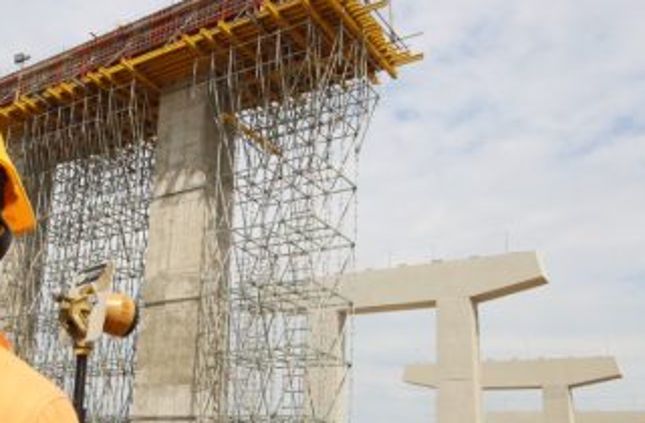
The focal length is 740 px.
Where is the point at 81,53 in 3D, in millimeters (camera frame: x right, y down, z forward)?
(-8062, -5311, 24542)

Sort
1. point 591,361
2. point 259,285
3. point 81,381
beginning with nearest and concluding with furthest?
point 81,381 < point 259,285 < point 591,361

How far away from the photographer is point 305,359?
19162mm

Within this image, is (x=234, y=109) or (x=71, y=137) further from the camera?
(x=71, y=137)

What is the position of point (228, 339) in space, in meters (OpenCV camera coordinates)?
(-2.44, 3.30, 18.93)

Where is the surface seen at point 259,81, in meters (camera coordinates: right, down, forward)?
(-1.90, -3.63, 21.61)

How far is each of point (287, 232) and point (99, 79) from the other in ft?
25.4

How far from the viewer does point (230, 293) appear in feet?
63.4

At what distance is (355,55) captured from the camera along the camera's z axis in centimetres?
2134

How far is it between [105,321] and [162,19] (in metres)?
21.6

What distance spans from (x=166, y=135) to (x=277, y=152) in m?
3.31

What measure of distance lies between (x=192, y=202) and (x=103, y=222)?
679 cm

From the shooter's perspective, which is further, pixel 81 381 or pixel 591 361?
pixel 591 361

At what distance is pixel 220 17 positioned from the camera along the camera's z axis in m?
20.7

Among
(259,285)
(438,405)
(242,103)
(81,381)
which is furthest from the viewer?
(438,405)

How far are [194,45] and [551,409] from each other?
3024 centimetres

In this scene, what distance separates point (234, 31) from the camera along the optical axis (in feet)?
67.1

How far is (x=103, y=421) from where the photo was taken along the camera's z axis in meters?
22.7

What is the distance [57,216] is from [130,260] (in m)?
3.46

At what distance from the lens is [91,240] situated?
83.3 feet

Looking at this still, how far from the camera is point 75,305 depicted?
96.3 inches

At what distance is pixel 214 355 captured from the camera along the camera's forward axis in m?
18.7
